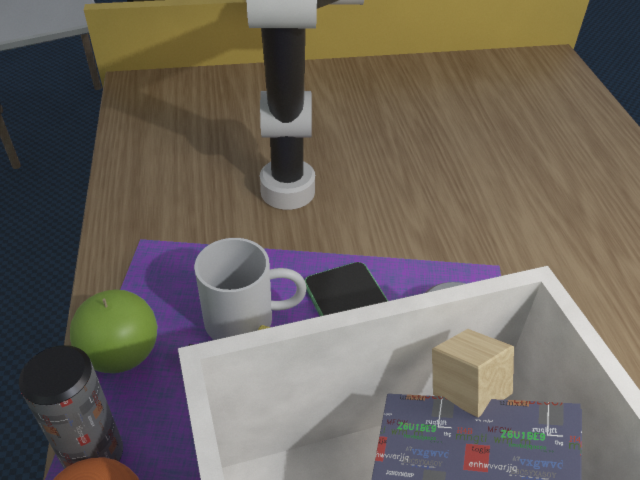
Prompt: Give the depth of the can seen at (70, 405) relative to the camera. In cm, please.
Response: About 48.6 cm.

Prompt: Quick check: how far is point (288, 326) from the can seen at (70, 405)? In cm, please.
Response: About 17.4 cm.

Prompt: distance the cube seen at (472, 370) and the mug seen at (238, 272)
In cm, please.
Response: About 31.2 cm.

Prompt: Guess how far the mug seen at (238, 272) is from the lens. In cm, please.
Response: About 69.7 cm.

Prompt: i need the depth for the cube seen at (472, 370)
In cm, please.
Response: About 46.1 cm.

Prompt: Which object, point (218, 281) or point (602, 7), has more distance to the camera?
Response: Point (602, 7).

